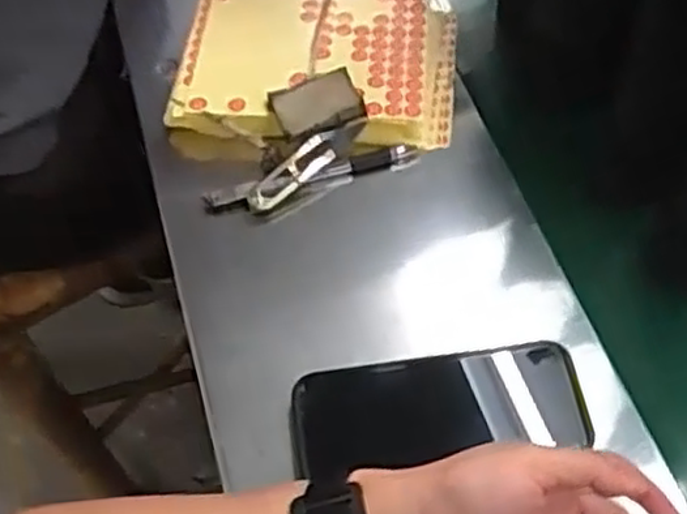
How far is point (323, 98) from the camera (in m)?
0.619
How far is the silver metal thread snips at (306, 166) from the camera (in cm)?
61.2
